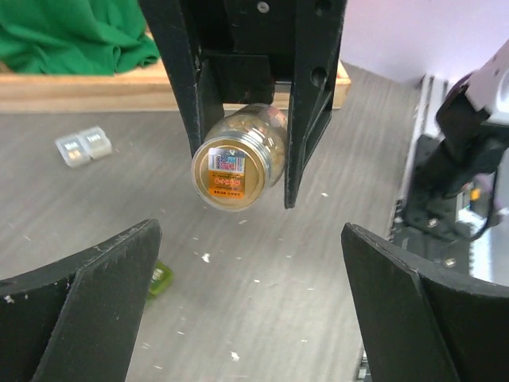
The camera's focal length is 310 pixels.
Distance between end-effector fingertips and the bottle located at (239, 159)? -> 33 millimeters.
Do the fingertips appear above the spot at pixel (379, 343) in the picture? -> Yes.
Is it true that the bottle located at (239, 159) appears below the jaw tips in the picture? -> No.
